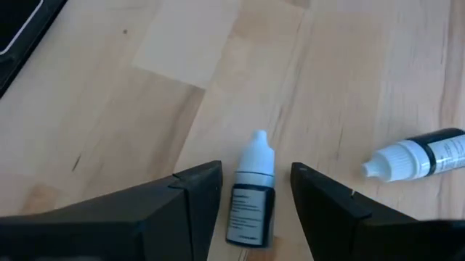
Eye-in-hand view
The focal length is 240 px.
<question>Euclidean distance, fingertips → the small food coloring bottle near <250, 199> in m? A rough figure will do.</question>
<answer>0.02 m</answer>
